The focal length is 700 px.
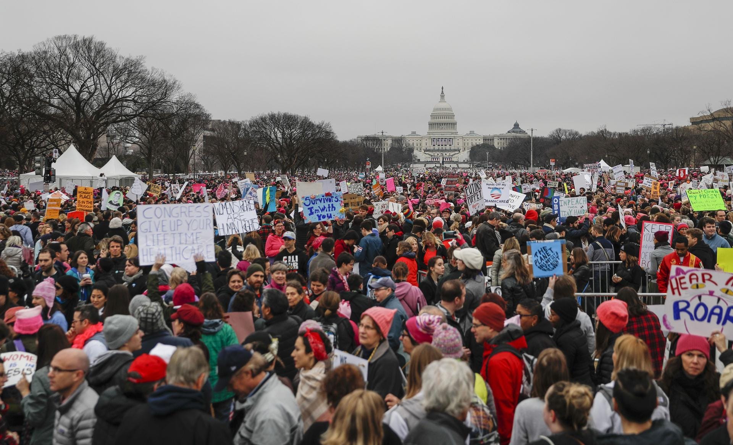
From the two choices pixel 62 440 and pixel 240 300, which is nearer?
pixel 62 440

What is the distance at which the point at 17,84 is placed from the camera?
4462cm

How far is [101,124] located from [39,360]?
4949 centimetres

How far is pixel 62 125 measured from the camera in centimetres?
4834

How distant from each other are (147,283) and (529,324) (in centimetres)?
432

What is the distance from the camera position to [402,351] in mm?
6027

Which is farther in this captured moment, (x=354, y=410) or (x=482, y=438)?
(x=482, y=438)

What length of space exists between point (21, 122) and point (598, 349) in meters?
47.8

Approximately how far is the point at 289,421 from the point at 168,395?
2.64 ft

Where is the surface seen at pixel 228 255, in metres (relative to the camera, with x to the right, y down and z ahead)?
(-1.70, 0.41, 8.69)

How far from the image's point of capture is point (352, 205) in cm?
1741

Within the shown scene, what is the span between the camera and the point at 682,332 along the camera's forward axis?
5367mm

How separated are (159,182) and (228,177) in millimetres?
26778

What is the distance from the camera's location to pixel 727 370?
4199 millimetres

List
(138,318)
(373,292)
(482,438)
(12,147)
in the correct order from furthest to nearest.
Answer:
(12,147), (373,292), (138,318), (482,438)

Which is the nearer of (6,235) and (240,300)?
(240,300)

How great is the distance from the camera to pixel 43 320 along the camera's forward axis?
678 cm

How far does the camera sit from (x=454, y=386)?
12.6ft

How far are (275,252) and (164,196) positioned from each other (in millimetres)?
16494

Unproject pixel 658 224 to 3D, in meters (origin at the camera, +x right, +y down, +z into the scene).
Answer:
(4.17, 0.03, 10.02)

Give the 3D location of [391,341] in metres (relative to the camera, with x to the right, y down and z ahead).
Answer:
(0.21, 0.98, 5.78)

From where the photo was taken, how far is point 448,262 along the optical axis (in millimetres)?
9734

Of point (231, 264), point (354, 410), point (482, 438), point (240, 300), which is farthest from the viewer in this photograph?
point (231, 264)
